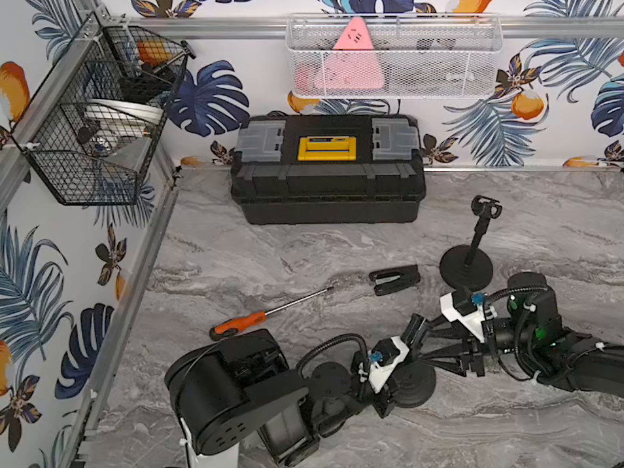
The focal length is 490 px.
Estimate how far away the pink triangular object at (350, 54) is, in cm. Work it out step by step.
Opposite edges: (350, 20), (350, 88)
True span ~ 12.2 cm
Apparent span = 88 - 20 = 68 px
Distance = focal length * true span / apparent span = 490 * 12.2 / 68 = 87.9 cm
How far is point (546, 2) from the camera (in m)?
0.930
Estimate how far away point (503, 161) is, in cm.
127.4
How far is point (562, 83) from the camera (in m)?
1.076
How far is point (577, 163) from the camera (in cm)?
126.5
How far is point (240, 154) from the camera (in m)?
1.021
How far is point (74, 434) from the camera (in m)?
0.886
